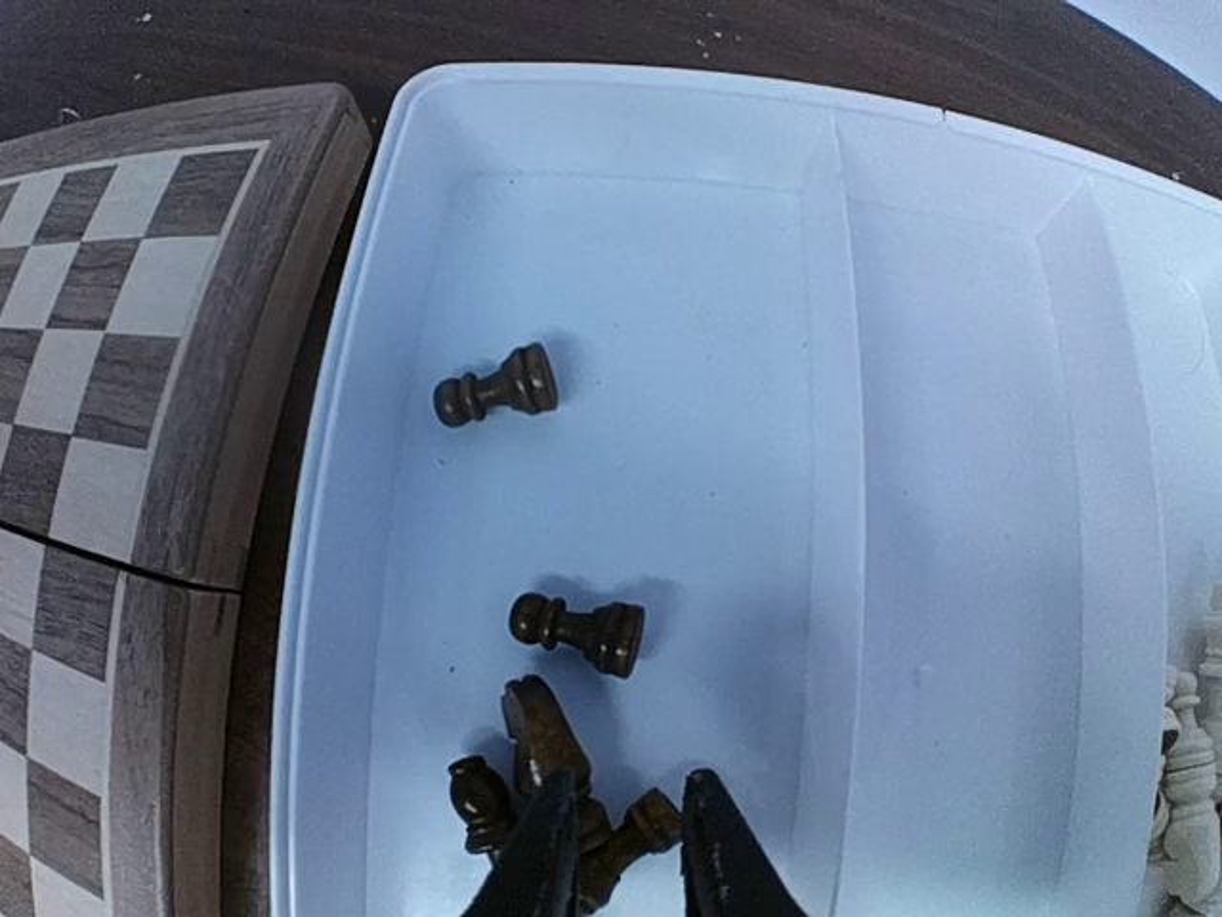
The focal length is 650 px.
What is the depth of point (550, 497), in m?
0.147
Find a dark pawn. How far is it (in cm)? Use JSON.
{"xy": [524, 383], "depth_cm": 14.0}
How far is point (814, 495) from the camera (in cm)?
14.7
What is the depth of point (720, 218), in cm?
16.6
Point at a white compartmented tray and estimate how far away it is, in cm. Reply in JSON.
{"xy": [884, 430], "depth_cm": 15.2}
